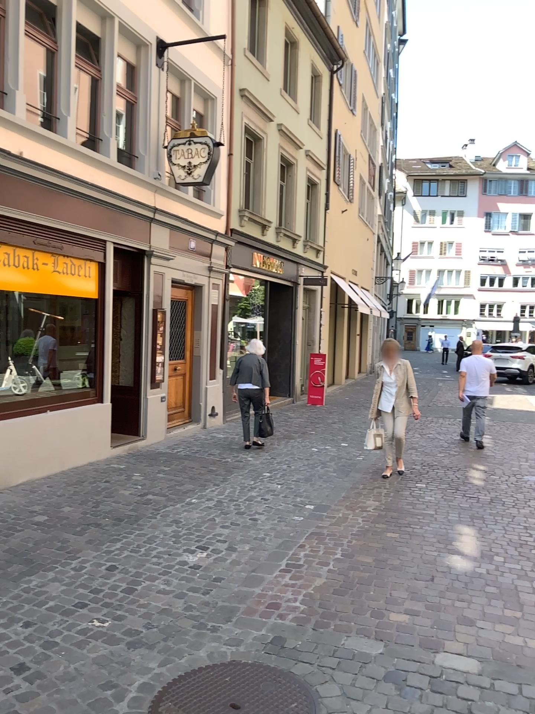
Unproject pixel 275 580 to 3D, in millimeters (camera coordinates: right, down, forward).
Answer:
(47, 1459, 3855)

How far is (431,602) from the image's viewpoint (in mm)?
3564

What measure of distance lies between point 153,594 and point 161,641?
554 mm

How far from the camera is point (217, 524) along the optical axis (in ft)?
16.1

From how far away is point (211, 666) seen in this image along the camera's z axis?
2.86 m

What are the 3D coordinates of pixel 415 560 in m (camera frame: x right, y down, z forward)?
(1.04, 1.46, 4.23)

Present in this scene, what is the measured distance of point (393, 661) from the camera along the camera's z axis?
292 cm

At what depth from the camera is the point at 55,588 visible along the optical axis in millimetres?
3600

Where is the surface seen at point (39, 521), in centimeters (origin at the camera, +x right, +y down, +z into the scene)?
(-182, 132, 472)

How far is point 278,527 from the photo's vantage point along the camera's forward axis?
490 centimetres

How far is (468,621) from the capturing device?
10.9 ft

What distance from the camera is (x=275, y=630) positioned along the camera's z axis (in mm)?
3207

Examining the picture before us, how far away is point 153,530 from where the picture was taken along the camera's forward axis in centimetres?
470

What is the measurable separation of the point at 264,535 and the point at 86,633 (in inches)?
72.5
